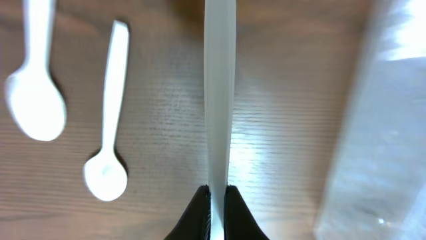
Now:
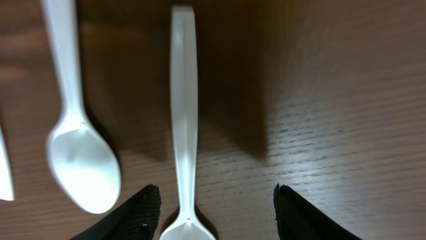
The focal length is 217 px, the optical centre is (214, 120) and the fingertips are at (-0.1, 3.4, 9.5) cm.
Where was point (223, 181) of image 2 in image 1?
[135, 134]
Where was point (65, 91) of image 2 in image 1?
[30, 48]
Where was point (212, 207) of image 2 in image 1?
[126, 149]
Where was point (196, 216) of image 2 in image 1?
[114, 154]
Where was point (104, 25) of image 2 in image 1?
[71, 18]
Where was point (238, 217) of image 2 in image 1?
[143, 159]
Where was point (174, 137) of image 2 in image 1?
[106, 98]
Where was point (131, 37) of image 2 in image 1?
[86, 31]
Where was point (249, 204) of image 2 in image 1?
[151, 152]
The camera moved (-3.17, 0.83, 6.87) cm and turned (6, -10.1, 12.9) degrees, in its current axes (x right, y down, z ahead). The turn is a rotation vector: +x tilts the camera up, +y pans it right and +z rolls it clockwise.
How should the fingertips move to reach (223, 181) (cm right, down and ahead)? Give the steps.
Match in image 1: (135, 134)
Lens distortion: small
Without the rotation = (135, 134) rotated by (-6, 10.1, -12.9) degrees = (182, 168)
Parallax in x = 182 − 223 = -41 px
Pixels from centre = 182 − 214 = -32 px
Depth = (focal length × move right − pixels from centre × move ahead) ÷ parallax = (217 × (-3.17) − (-32) × 6.87) ÷ (-41) = (-687.89 − (-219.84)) ÷ (-41) = -468.05 ÷ (-41) = 11.4 cm
Right of the camera = (x − centre x) × depth ÷ focal length = (223 − 214) × 11.4 ÷ 217 = 0.5 cm
Down from the camera = (y − centre y) × depth ÷ focal length = (181 − 120) × 11.4 ÷ 217 = 3.2 cm
Offset = (right, down, depth) − fingertips = (0.5, 3.2, 11.4) − (-0.1, 3.4, 9.5) = (0.6, -0.2, 1.9) cm
Between the fingers? no
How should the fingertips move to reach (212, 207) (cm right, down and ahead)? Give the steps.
Match in image 1: (126, 149)
Lens distortion: small
Without the rotation = (126, 149) rotated by (-6, 10.1, -12.9) degrees = (177, 185)
Parallax in x = 177 − 212 = -35 px
Pixels from centre = 177 − 214 = -37 px
Depth = (focal length × move right − pixels from centre × move ahead) ÷ parallax = (217 × (-3.17) − (-37) × 6.87) ÷ (-35) = (-687.89 − (-254.19)) ÷ (-35) = -433.7 ÷ (-35) = 12.4 cm
Right of the camera = (x − centre x) × depth ÷ focal length = (212 − 214) × 12.4 ÷ 217 = -0.1 cm
Down from the camera = (y − centre y) × depth ÷ focal length = (207 − 120) × 12.4 ÷ 217 = 5.0 cm
Offset = (right, down, depth) − fingertips = (-0.1, 5.0, 12.4) − (-0.1, 3.4, 9.5) = (0.0, 1.6, 2.9) cm
Between the fingers? no
